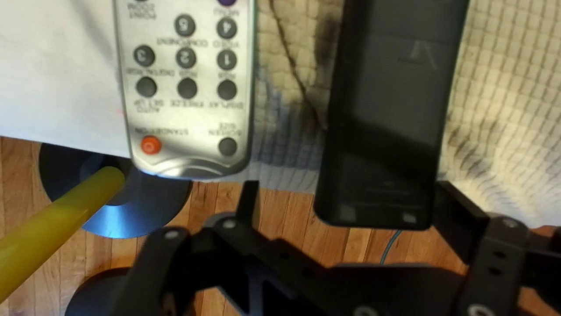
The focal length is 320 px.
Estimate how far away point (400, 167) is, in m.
0.138
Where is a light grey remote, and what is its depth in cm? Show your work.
Pixel: (186, 38)
Edges: (122, 89), (252, 89)
Apparent span = 252 − 122 = 130 px
True span ≈ 4.8 cm
Distance from the camera = focal length × true span ÷ apparent span = 320 × 4.8 ÷ 130 = 11.8 cm
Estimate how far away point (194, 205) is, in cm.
83.4
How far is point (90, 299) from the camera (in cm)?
86.2
